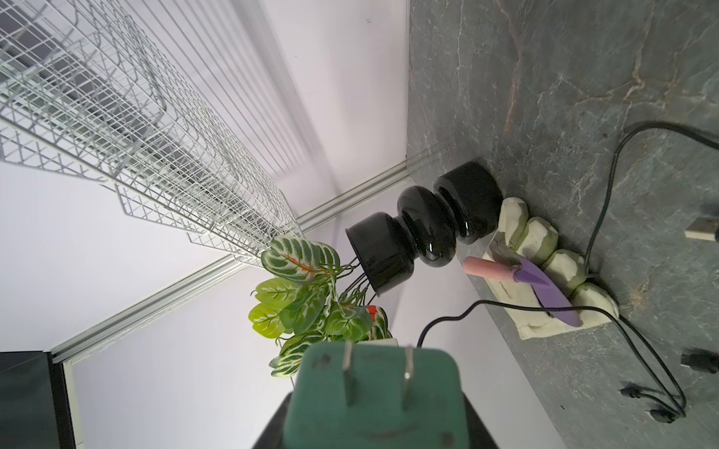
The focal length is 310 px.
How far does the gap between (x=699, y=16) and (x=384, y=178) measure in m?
0.65

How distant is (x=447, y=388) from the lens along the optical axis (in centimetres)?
6.8

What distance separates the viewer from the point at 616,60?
0.17 meters

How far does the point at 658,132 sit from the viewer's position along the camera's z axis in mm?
166

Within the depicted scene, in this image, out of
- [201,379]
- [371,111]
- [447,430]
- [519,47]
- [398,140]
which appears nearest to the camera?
[447,430]

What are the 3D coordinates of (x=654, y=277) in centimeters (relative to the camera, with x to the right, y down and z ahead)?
(20.5, 3.5, 20.7)

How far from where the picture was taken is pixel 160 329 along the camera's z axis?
31.09 inches

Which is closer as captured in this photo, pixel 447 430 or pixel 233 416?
pixel 447 430

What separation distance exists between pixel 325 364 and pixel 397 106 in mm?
574

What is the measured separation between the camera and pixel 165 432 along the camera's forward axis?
2.353 feet

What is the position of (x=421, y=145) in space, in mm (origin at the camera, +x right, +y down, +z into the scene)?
(113, -133, 561)

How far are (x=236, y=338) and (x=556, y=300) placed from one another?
687mm

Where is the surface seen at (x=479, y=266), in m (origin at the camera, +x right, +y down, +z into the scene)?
(0.171, 0.056, 0.435)

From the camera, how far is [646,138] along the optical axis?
0.569 ft

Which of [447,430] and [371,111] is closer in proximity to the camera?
[447,430]

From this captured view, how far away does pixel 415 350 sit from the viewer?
74 mm

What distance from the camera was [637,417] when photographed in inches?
11.61

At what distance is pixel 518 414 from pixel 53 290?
36.09 inches

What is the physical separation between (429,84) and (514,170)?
17.4 centimetres

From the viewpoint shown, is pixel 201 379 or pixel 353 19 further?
pixel 201 379

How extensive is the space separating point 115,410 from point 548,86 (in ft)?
3.38

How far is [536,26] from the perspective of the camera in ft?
0.70

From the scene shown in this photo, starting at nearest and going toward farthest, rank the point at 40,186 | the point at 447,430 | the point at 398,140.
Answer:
the point at 447,430, the point at 40,186, the point at 398,140
